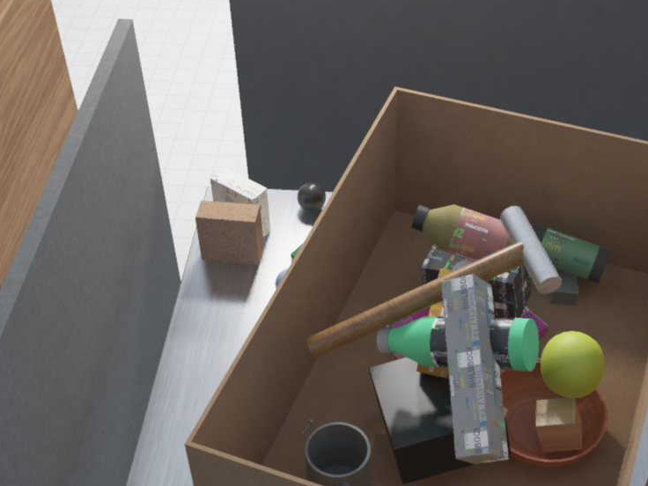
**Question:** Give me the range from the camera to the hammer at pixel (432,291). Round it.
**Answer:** 4 feet

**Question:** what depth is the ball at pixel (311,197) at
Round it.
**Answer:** 5 feet

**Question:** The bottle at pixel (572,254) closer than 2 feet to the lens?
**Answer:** no

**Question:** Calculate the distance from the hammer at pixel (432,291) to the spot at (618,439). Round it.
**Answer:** 1 foot

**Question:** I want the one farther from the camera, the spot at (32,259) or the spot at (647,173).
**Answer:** the spot at (647,173)

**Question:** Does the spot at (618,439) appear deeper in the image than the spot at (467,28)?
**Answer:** no

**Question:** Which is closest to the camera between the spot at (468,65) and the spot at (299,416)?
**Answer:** the spot at (299,416)

